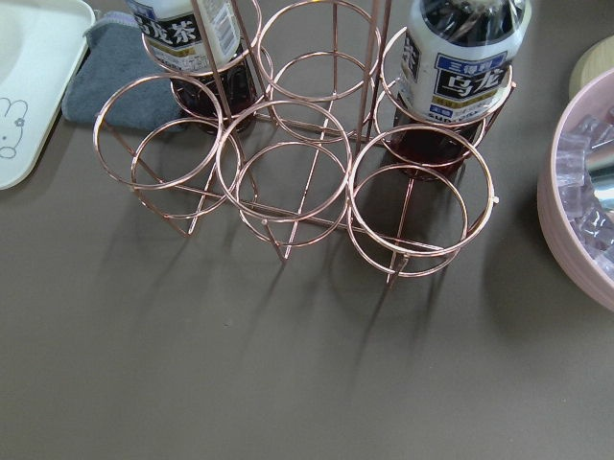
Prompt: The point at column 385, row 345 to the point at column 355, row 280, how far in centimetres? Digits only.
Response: 5.7

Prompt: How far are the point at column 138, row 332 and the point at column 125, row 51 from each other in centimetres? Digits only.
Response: 27.7

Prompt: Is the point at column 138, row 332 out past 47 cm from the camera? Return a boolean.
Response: False

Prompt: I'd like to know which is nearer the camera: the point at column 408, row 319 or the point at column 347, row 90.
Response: point at column 408, row 319

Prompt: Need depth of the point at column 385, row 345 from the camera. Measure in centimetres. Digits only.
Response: 35.3

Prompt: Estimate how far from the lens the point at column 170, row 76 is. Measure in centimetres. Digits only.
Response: 30.4

